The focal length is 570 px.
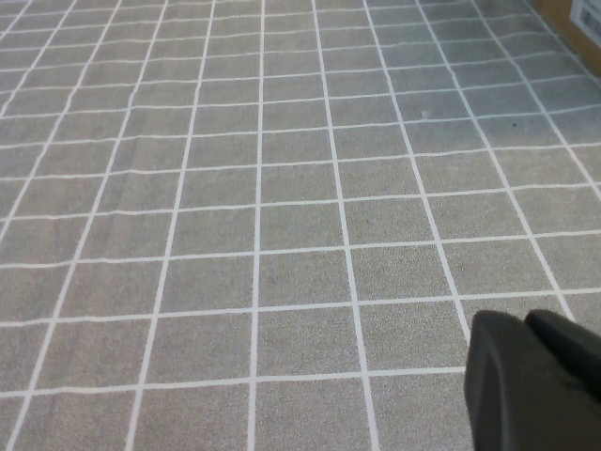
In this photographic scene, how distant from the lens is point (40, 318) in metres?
0.268

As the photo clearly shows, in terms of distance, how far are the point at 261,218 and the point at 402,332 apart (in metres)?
0.102

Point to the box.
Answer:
[573,14]

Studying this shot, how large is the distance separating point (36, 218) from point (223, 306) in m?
0.130

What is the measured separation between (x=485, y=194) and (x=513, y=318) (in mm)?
224

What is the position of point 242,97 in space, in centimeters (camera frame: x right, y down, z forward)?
(-3.8, -9.9, 39.9)

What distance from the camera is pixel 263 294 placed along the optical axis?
0.893 feet

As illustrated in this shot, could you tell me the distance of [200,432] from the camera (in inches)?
8.77

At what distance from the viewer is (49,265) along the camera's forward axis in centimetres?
29.2

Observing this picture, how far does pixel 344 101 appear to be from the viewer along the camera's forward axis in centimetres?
38.8

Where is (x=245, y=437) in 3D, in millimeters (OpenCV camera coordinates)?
(-20, 77, 221)

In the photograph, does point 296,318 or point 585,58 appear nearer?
point 296,318

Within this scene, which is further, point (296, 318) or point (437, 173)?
point (437, 173)

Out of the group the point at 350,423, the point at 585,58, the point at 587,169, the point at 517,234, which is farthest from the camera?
the point at 585,58

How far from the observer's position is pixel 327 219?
1.009 ft

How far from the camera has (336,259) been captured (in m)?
0.286

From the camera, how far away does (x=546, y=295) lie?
0.266m

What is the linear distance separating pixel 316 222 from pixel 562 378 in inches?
8.91
